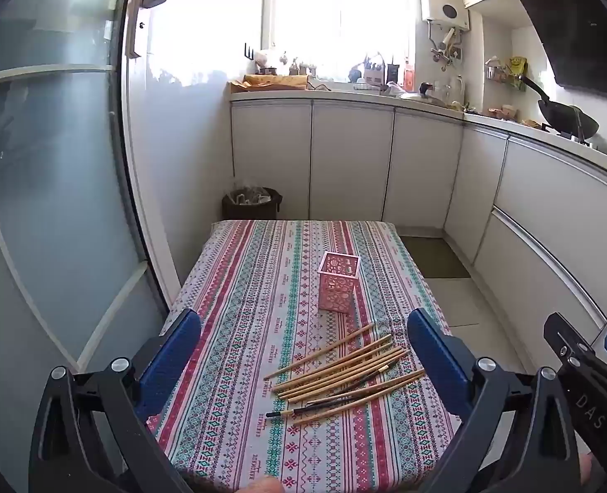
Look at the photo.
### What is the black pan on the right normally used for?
Cooking or frying food

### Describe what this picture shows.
Two dark gripper arms with blue pads reach over a table with a patterned cloth, a pink container and a bunch of thin sticks, in a kitchen with pale cabinets.

### Is it more than 2000 mm from the camera to pixel (439, 270)?
no

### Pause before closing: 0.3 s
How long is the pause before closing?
0.3 s

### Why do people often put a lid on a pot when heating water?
The lid keeps heat in, so the water boils sooner.

### what depth is pixel (289, 87) at
Report lengths in mm. Just the number.
1021

### What depth does the camera see the dark waste bin seen at (252, 209) at? Report lengths in mm. Just the number.
1067

### Give me the range from the camera to the pink perforated square holder seen at (339, 281). Report lengths in mm. Just the number.
475

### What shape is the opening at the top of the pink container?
Square

